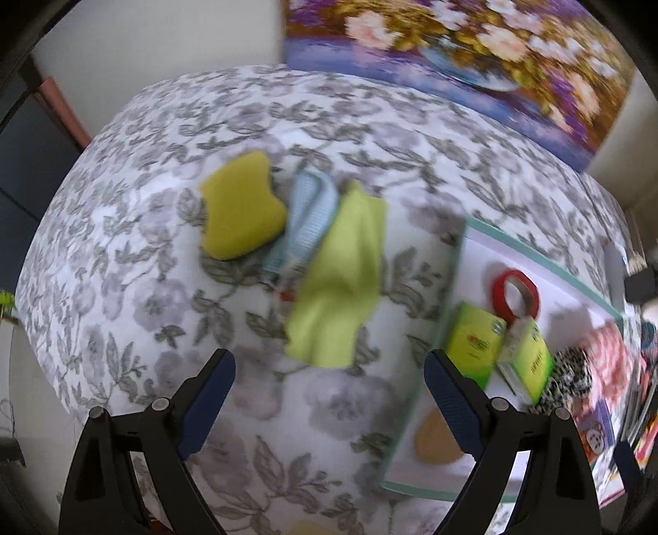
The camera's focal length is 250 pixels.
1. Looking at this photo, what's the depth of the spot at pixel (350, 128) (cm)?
25.6 cm, roughly.
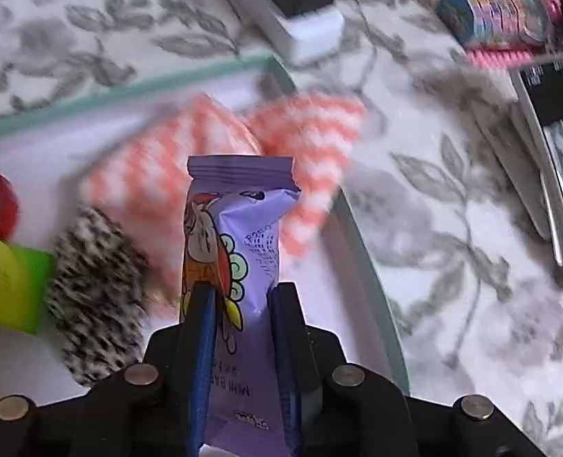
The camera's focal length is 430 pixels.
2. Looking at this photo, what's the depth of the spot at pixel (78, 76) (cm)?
27.7 cm, roughly.
